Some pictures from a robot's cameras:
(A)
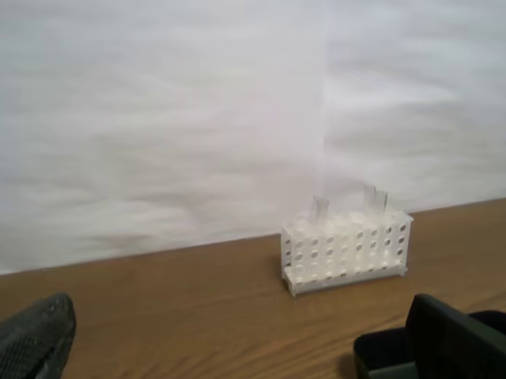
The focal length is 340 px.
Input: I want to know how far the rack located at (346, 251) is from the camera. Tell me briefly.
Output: Looks like 0.475 m.
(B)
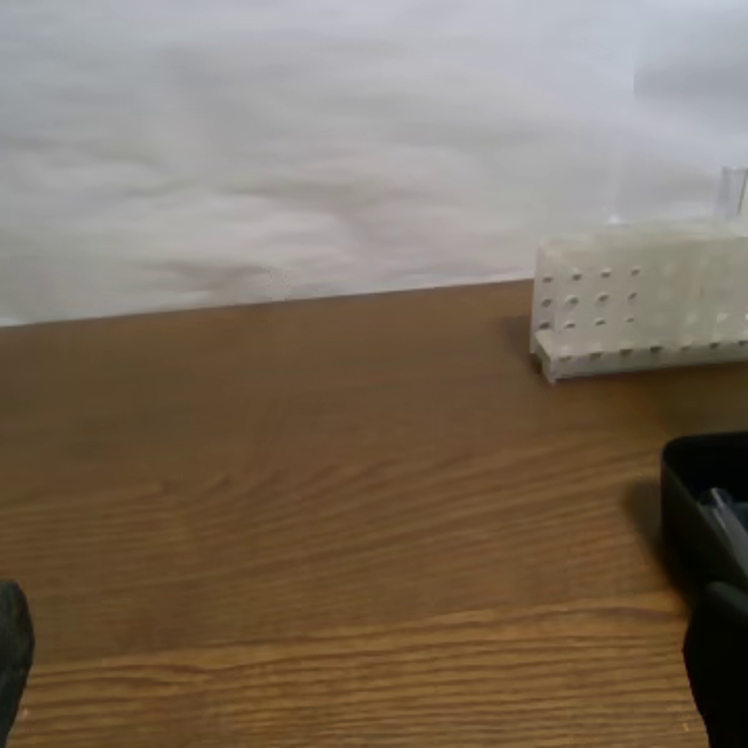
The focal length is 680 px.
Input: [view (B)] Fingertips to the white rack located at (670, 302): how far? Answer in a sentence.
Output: That's about 0.433 m.
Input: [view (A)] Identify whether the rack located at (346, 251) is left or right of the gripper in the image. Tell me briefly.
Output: Looks like right.
